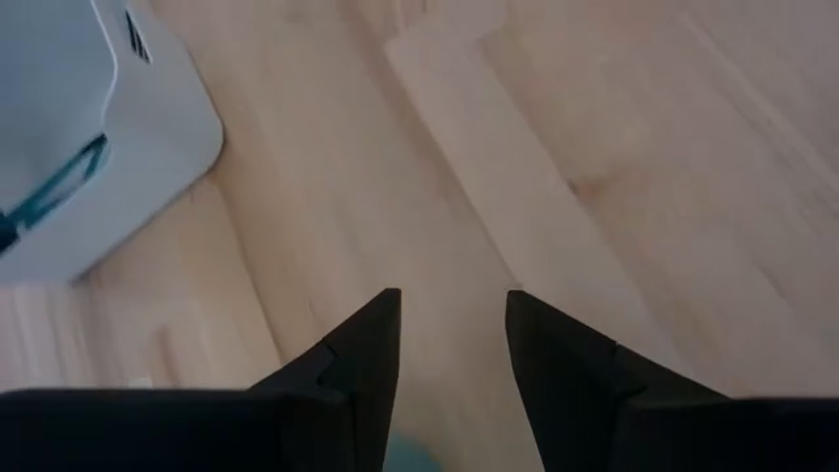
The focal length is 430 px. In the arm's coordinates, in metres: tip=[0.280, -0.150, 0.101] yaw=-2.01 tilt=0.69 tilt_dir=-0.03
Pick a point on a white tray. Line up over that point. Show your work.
White tray: pixel (106, 118)
Where the gripper would land: (511, 334)
Gap right in the picture: about -0.185 m
Gap up in the picture: about 0.105 m
Picture right, in the arm's axes = (cos(yaw), sin(yaw)) = (cos(-2.01), sin(-2.01)) = (-0.425, -0.905)
Picture up, in the arm's axes = (-sin(yaw), cos(yaw)) = (0.905, -0.425)
Move = gap right * picture right + gap up * picture up = -0.185 * (-0.425, -0.905) + 0.105 * (0.905, -0.425) = (0.174, 0.123) m
Target = tip + move = (0.280, -0.150) + (0.174, 0.123) = (0.454, -0.027) m
Length of the move = sqrt(0.174^2 + 0.123^2) = 0.213 m
Lined up already (within 0.02 m)? 0.213 >= 0.02, so no
